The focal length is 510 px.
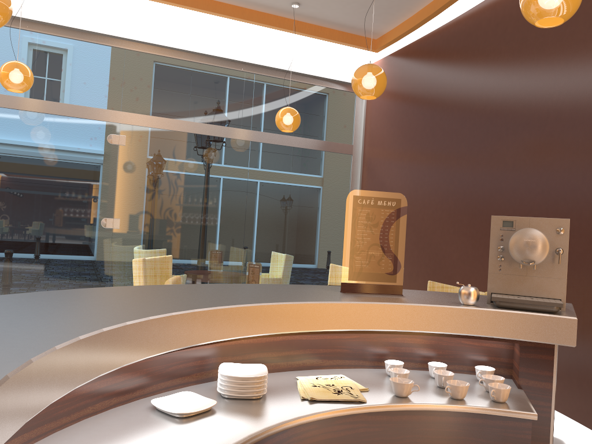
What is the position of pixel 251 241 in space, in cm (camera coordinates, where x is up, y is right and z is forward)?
(-26, -59, 679)

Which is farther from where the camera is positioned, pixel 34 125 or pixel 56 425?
pixel 34 125

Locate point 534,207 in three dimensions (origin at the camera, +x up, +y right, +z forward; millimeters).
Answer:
(124, 2006, 4313)

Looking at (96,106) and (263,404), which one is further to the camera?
(96,106)

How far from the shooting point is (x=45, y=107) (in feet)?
19.1

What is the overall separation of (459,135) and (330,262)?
8.75ft

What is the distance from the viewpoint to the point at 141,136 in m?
6.23

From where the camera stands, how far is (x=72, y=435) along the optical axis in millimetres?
1195

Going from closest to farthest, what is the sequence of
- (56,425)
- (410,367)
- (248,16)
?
(56,425) < (410,367) < (248,16)

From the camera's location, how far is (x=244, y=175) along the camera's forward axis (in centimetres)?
675

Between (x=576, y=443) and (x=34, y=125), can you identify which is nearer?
(x=576, y=443)

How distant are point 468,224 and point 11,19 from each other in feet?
17.8

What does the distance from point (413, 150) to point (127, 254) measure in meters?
3.69

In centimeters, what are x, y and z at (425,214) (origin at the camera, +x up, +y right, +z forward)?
(8, 150, 592)

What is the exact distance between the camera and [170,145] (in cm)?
637

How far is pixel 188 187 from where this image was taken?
646 centimetres

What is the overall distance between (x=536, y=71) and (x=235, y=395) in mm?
4077

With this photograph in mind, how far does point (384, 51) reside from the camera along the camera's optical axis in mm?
7017

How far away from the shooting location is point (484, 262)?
16.1 ft

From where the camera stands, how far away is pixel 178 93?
6.41 m

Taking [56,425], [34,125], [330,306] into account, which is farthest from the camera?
[34,125]

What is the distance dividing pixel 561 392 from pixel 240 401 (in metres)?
3.28

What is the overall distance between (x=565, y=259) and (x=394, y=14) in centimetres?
497
